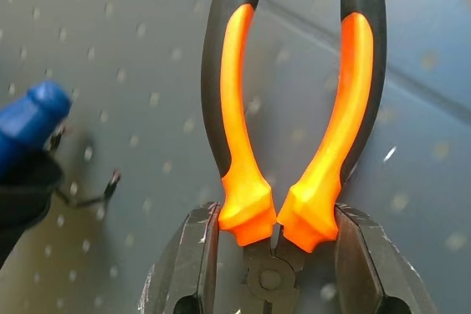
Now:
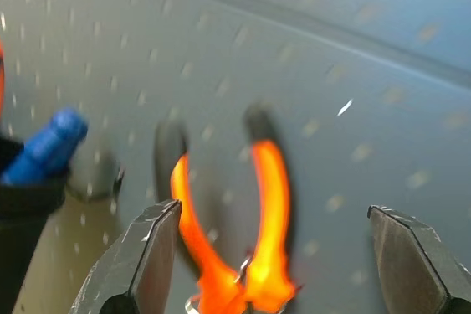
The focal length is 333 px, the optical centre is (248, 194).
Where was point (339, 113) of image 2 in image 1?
[384, 156]
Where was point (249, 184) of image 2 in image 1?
hidden
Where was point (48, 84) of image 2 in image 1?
[36, 61]
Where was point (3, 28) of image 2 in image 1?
out of view
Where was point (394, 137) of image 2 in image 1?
[441, 192]
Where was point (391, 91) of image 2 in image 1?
[446, 143]
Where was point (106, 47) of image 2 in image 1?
[117, 33]
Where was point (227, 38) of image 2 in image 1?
[266, 50]
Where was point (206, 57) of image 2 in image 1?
hidden
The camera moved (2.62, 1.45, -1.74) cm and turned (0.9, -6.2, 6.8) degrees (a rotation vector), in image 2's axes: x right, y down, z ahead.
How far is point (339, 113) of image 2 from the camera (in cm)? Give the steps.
Same point in image 1: (384, 156)
Lens distortion: small
With the camera's turn undone = (384, 156) rotated by (-0.9, 6.2, -6.8) degrees = (422, 141)
Shift in x = 422 - 339 = 83 px
Pixels from centre = 422 - 248 = 174 px
Depth = (focal length · move right - pixels from centre · move ahead) / shift = (333 · 2.62 - 174 · (-1.74)) / 83 = (872.46 - (-302.76)) / 83 = 1175.22 / 83 = 14.2 cm
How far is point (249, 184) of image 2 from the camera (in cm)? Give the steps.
Same point in image 1: hidden, so can't triangulate
Depth ≈ 16.6 cm
